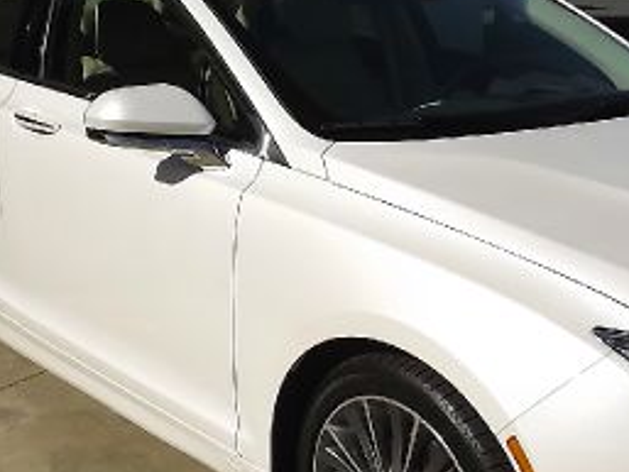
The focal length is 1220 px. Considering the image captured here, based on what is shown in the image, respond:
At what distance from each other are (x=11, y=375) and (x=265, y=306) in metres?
1.96

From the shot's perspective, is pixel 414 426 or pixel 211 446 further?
pixel 211 446

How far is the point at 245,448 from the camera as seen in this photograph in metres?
2.89

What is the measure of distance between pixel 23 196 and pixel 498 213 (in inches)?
65.6

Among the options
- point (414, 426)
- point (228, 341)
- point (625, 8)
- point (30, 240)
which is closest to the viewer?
point (414, 426)

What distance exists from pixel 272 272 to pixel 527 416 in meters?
0.77

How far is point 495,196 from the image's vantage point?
2532mm

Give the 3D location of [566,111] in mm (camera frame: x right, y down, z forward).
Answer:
(661, -329, 3171)

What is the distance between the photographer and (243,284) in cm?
281

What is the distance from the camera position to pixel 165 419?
317cm

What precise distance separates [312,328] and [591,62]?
149 cm

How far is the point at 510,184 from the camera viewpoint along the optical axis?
2.61 m

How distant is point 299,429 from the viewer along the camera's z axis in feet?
9.20

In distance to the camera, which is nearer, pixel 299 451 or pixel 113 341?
pixel 299 451

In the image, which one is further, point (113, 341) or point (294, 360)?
point (113, 341)

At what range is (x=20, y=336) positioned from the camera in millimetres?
3788

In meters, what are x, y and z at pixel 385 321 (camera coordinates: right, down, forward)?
(0.14, 0.17, 2.42)

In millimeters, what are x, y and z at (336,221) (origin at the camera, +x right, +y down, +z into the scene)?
(48, -30, 2605)

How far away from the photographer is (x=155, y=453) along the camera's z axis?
373cm

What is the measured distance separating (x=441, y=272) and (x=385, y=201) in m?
0.27

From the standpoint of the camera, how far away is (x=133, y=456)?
3719 mm

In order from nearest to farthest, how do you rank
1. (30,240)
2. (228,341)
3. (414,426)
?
(414,426) < (228,341) < (30,240)

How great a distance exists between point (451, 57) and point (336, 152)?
0.79 meters
